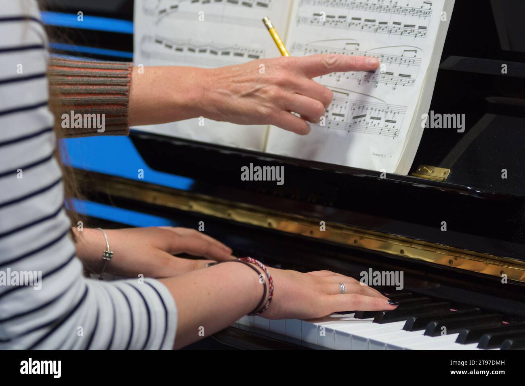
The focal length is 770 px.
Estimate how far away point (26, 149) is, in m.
0.557
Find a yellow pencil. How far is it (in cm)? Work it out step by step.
Pixel: (276, 36)
Edges: (264, 17), (286, 55)
Span in pixels = √((286 - 264)² + (55 - 17)²) = 44 px
Real span ≈ 5.2 cm
Distance = focal length × real span / span in pixels = 770 × 5.2 / 44 = 91.0 cm
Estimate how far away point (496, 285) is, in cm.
80.3
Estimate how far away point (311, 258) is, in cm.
90.2
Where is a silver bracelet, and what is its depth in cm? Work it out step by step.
Pixel: (106, 253)
Edges: (101, 279), (103, 229)
Span in pixels = √((103 - 101)² + (279 - 229)²) = 50 px
Real span ≈ 5.5 cm
Distance = focal length × real span / span in pixels = 770 × 5.5 / 50 = 84.7 cm
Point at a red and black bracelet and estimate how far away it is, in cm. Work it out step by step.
Pixel: (269, 282)
Edges: (242, 257), (269, 305)
Span in pixels = √((269 - 242)² + (305 - 257)²) = 55 px
Real span ≈ 5.1 cm
Distance = focal length × real span / span in pixels = 770 × 5.1 / 55 = 71.4 cm
